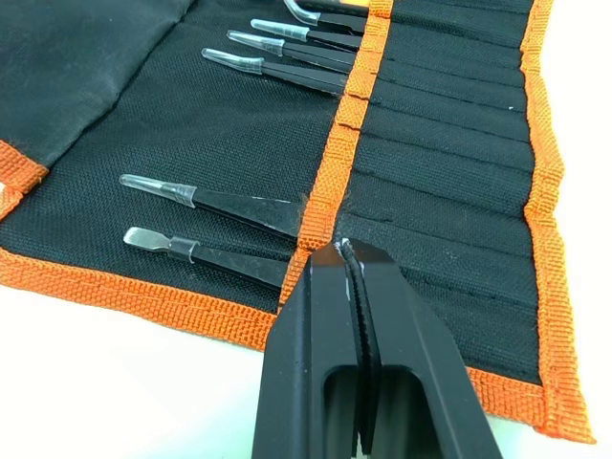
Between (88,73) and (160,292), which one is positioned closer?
(160,292)

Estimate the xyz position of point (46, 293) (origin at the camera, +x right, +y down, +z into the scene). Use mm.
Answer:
(-70, 18, 99)

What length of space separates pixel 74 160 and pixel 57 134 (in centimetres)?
1.1

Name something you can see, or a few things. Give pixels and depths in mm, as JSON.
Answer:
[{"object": "tool roll", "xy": [154, 125], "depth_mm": 129}]

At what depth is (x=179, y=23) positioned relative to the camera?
155 millimetres

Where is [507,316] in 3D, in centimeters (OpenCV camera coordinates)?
(5.2, 2.3, 9.7)

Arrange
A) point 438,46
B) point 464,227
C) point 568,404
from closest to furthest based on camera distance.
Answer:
point 568,404 < point 464,227 < point 438,46

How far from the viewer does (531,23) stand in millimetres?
158

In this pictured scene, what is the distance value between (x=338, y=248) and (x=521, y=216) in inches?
2.39

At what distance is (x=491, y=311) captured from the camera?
0.10 metres

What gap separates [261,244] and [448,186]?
0.06 m

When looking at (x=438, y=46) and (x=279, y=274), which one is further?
(x=438, y=46)

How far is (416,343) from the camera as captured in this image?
0.06 meters

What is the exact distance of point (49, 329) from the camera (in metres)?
0.10

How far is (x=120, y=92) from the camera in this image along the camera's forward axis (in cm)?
13.4

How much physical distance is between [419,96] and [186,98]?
0.09 metres

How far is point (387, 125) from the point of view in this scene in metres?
0.13

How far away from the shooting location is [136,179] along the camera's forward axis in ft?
0.37
